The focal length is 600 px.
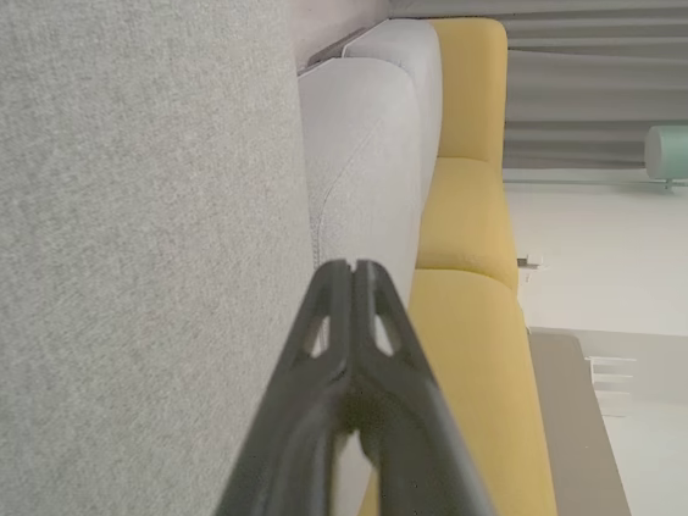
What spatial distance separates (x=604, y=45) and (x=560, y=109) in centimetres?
42.6

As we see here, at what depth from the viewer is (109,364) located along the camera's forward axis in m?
0.18

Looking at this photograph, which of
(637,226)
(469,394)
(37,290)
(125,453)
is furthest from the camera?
(637,226)

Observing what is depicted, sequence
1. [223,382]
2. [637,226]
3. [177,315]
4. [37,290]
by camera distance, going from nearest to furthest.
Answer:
[37,290] → [177,315] → [223,382] → [637,226]

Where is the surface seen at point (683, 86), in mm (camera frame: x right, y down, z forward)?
(1981, -1003, 3398)

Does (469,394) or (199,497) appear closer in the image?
(199,497)

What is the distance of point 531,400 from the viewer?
1.29 m

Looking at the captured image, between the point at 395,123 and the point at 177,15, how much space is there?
3.243ft

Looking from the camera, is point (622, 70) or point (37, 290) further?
point (622, 70)

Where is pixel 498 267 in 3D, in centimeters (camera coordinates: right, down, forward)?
(47.7, 3.0, 185.0)

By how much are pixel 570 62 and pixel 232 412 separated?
12.055 feet

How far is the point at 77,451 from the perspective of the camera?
169 millimetres

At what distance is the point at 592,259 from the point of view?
2552 millimetres

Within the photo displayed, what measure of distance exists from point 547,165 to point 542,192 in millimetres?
458

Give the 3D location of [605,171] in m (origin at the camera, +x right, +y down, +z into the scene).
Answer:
(1.623, -0.537, 3.667)

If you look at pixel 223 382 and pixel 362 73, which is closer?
pixel 223 382

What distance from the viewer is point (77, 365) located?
0.17 meters

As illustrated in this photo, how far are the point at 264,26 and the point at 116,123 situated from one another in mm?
152

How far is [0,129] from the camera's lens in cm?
13.6

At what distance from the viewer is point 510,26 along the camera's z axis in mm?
3415

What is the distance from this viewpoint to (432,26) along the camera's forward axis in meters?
2.73

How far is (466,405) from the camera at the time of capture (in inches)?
48.16

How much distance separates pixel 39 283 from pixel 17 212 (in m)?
0.02
